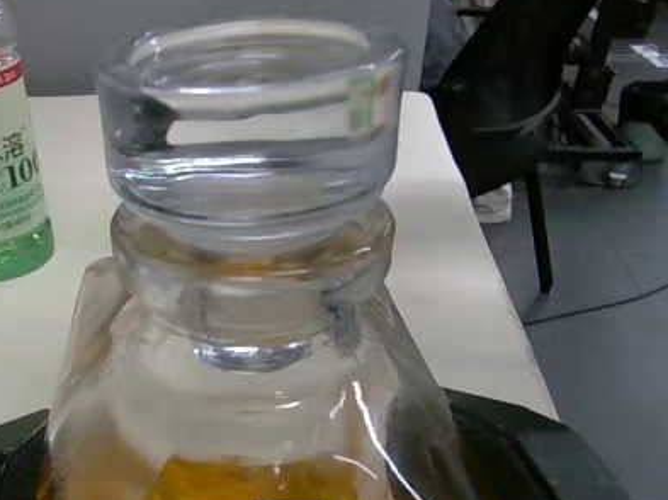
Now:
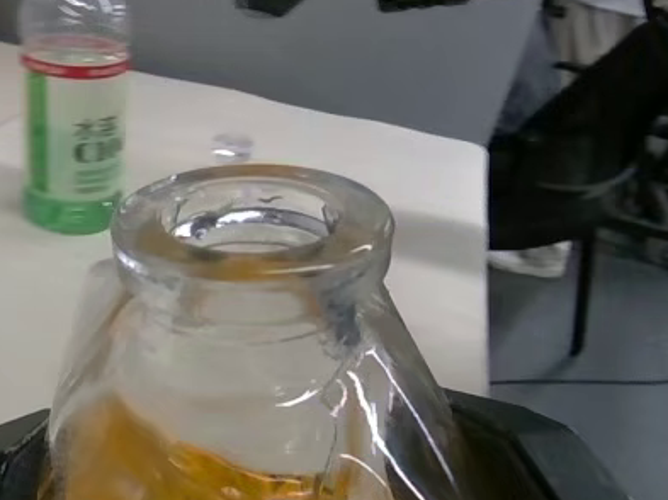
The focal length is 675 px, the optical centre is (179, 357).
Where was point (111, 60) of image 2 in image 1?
[0, 66]
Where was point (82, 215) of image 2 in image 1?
[9, 255]
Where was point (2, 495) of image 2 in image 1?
on the gripper
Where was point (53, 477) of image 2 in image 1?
on the gripper
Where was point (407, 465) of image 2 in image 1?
on the gripper
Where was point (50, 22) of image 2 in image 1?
out of view
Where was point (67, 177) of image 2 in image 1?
out of view
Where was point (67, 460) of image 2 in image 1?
on the gripper
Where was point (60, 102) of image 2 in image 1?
out of view
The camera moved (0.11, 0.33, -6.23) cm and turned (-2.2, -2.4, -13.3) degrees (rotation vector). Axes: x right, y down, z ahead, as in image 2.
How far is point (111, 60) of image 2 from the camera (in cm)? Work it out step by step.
Match in image 1: (0, 66)
Lens distortion: small
Without the rotation = (0, 66) rotated by (2.2, 2.4, 13.3) degrees = (102, 7)
Disparity in y = 7 - 60 = -53 px
Pixels from centre = 7 - 357 = -350 px
Depth = (focal length * move down - pixels from centre * move ahead) / disparity = (675 * 0.33 - (-350) * (-6.23)) / (-53) = (222.75 - 2180.5) / (-53) = -1957.75 / (-53) = 36.9 cm
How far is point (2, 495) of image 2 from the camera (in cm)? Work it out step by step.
Match in image 1: it moves with the camera, so can't triangulate
Depth ≈ 7.0 cm
